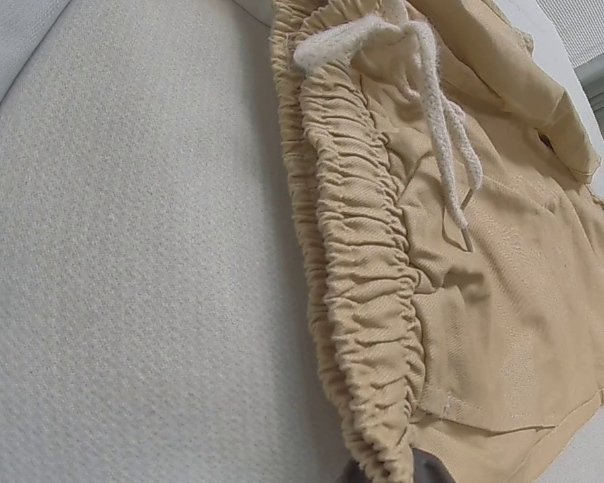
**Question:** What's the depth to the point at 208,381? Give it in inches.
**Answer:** It's 3.1 inches away.

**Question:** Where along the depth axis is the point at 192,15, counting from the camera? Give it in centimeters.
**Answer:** 11.3 centimeters from the camera.

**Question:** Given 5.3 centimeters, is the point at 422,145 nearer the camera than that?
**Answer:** no

